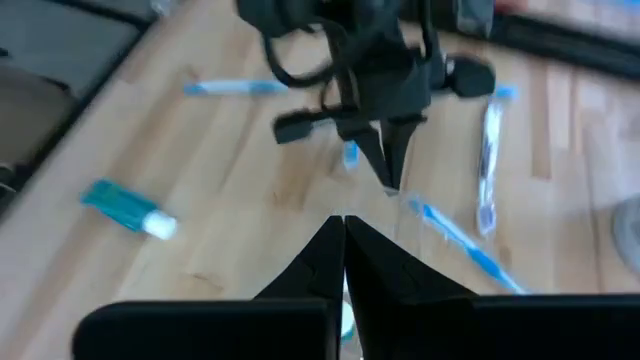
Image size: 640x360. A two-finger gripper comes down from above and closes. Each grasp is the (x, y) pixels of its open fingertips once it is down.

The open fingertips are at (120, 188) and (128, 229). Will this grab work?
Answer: No

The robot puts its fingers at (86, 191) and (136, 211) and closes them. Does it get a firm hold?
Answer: No

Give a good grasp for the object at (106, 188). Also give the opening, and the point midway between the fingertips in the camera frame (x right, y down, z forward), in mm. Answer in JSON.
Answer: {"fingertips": [[115, 235], [151, 190]], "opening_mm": 53, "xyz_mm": [-182, 35, 320]}

